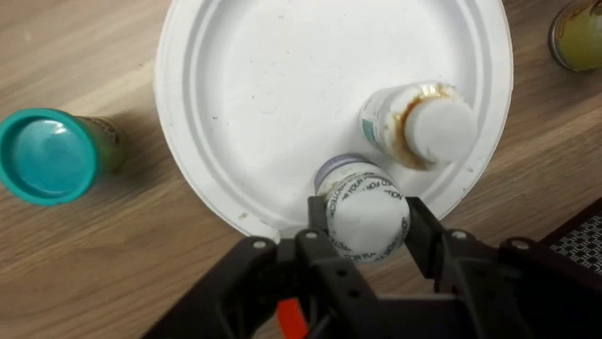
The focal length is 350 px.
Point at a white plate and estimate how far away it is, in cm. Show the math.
Pixel: (273, 65)
Opposite edges: (161, 120), (504, 120)
Size in the image = 504 - 161 = 343 px
Actual size ≈ 22.0 cm
Depth = focal length · actual size / size in the image = 350 · 22.0 / 343 = 22.4 cm
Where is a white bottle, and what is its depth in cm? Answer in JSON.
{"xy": [419, 119], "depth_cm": 13.8}
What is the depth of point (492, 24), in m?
0.212
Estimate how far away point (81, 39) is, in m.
0.216
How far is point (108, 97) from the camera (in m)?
0.223
